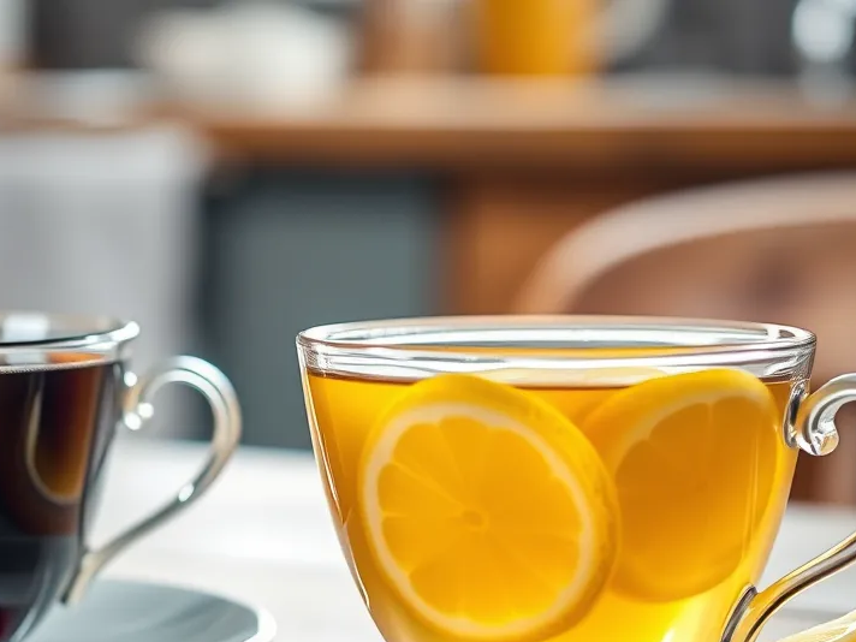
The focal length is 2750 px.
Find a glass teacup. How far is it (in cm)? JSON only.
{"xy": [571, 499], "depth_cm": 53.7}
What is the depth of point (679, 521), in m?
0.55
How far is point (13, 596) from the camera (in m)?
0.61
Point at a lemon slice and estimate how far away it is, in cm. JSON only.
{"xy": [486, 509], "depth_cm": 54.4}
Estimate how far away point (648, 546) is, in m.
0.55
